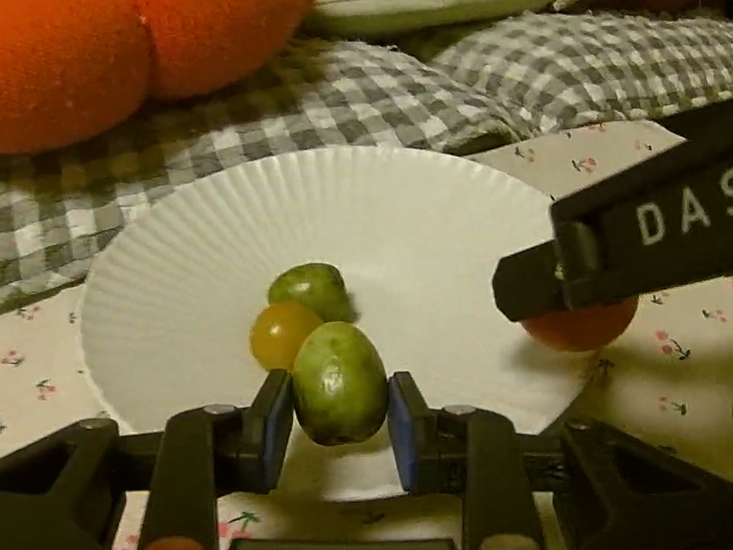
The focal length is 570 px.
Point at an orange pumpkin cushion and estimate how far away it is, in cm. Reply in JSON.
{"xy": [74, 35], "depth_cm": 25.7}
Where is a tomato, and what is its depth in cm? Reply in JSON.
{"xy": [578, 330], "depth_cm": 14.4}
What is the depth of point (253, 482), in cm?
10.3
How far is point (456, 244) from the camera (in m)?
0.27
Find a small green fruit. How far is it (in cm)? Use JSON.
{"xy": [312, 291], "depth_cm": 23.5}
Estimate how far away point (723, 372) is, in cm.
20.7
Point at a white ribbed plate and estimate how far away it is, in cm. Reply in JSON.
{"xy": [196, 257], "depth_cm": 26.3}
